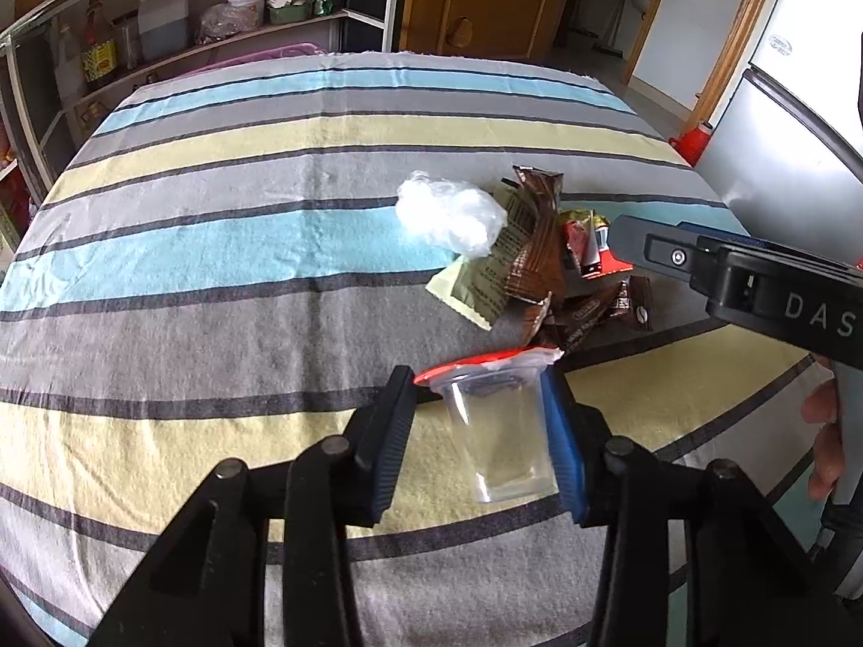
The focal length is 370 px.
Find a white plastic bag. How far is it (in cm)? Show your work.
Location: (451, 215)
Endpoints: (436, 246), (461, 181)
Apparent size = √((461 − 436)² + (246 − 181)²) = 70 px
Actual size ≈ 2.7 cm
Distance = focal length × actual size ÷ apparent size = 370 × 2.7 ÷ 70 = 14.3 cm
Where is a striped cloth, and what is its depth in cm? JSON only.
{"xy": [215, 285], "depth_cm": 13.2}
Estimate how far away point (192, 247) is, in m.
0.140
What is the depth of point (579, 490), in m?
0.068
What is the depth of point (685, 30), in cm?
167.5
